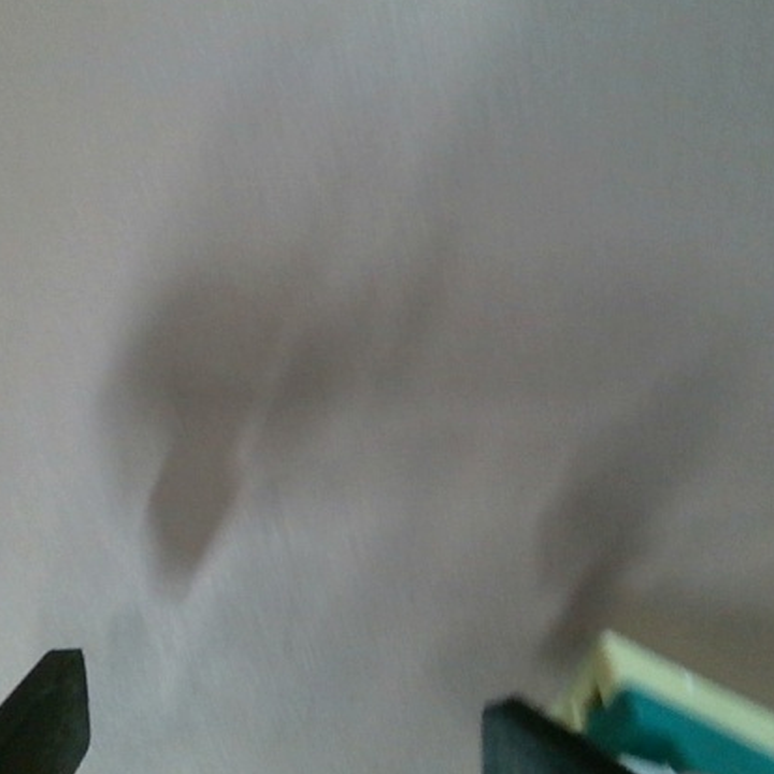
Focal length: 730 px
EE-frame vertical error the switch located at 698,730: 0.002 m down.
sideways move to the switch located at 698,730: 0.079 m right.
